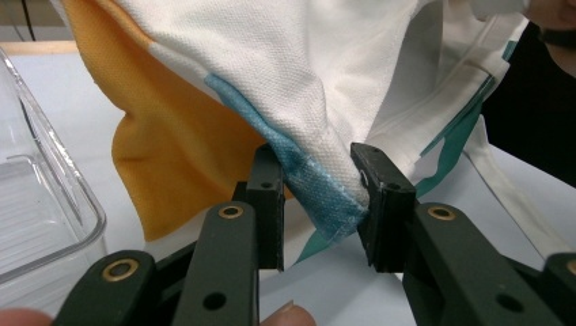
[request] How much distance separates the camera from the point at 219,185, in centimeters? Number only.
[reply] 12.9
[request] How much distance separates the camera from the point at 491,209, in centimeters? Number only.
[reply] 27.1
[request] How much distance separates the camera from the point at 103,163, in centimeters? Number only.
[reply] 21.4
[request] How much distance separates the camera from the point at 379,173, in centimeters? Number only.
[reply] 8.6
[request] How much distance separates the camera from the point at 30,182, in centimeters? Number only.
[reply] 18.6
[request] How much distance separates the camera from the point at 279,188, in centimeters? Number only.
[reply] 8.0
